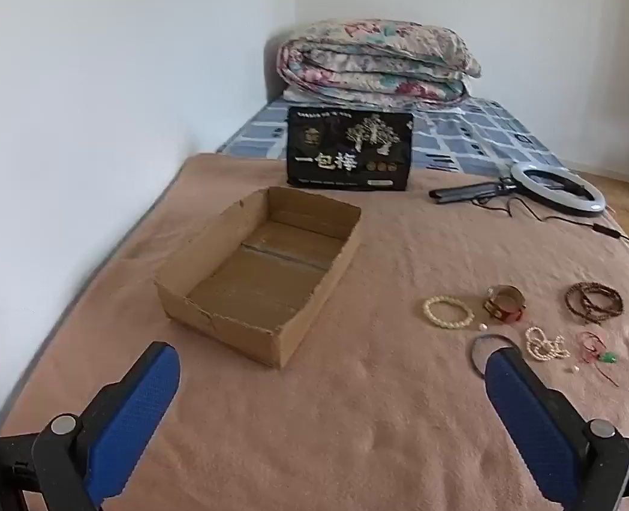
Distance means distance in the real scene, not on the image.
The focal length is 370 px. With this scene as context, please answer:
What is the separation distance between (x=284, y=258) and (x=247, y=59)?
808mm

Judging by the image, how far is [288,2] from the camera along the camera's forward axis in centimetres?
132.5

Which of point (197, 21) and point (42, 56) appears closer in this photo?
point (42, 56)

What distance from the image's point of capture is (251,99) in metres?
1.119

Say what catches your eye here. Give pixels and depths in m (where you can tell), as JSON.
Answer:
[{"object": "green pendant", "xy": [601, 353], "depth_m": 0.359}, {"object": "thin blue bangle", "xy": [484, 347]}, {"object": "cream bead bracelet", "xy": [448, 311]}, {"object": "pearl string", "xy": [547, 344]}, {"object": "brown bead string", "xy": [595, 301]}, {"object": "empty cardboard box", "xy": [262, 272], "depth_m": 0.485}]

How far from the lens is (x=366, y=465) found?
0.288 metres

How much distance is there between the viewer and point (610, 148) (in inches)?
60.97

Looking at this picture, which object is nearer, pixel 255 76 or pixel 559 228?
pixel 559 228

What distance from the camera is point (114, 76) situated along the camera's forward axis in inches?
18.32

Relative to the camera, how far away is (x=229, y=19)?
0.826 meters

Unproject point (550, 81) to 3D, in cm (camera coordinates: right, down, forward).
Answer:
(118.8, -87.3, 144.1)

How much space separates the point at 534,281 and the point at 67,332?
64.7 centimetres

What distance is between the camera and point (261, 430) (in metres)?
0.315

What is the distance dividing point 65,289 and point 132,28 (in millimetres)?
422

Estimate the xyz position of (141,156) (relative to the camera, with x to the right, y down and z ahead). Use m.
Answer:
(-0.308, -0.173, 0.588)

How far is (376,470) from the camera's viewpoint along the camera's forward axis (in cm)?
28.3

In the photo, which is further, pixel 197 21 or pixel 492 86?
pixel 492 86

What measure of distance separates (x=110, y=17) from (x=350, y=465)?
0.647 metres
